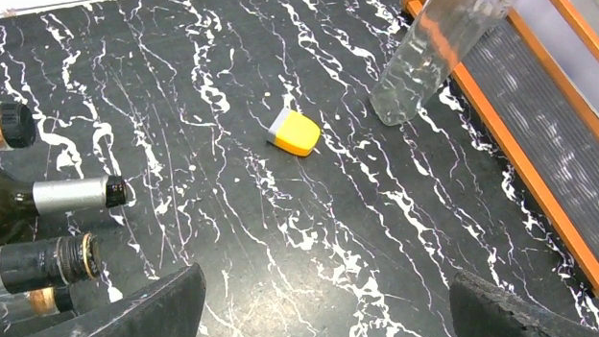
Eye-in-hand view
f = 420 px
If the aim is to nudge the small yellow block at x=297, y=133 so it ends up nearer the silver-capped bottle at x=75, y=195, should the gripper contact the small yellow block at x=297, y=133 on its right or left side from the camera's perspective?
right
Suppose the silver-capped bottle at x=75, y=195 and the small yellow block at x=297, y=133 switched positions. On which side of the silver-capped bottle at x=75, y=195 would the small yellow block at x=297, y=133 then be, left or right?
left
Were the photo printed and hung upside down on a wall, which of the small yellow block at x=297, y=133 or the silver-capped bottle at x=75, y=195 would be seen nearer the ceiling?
the silver-capped bottle
